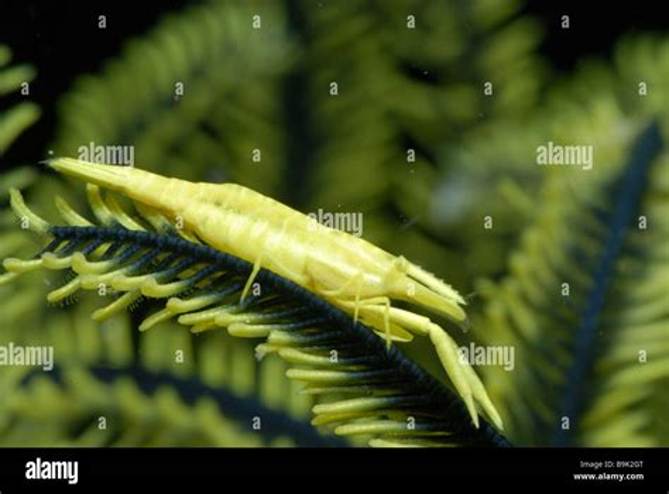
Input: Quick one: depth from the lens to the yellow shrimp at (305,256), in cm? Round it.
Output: Approx. 5 cm
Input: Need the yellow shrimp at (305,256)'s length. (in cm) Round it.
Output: Approx. 2 cm
